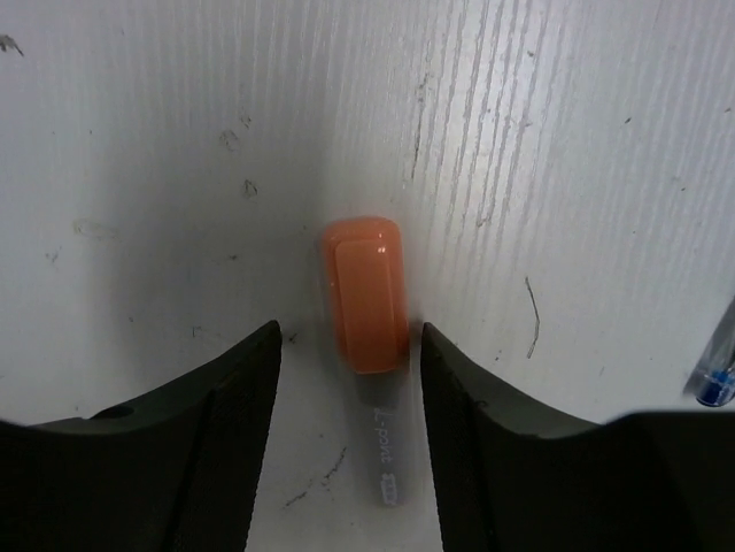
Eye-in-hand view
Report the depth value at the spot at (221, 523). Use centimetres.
8.8 centimetres
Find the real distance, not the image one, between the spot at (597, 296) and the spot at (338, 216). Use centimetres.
8.9 centimetres
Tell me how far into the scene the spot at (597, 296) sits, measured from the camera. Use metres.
0.148 metres
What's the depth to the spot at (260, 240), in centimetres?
14.2 centimetres
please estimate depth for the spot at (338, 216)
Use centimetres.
14.0 centimetres
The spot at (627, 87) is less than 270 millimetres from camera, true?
yes
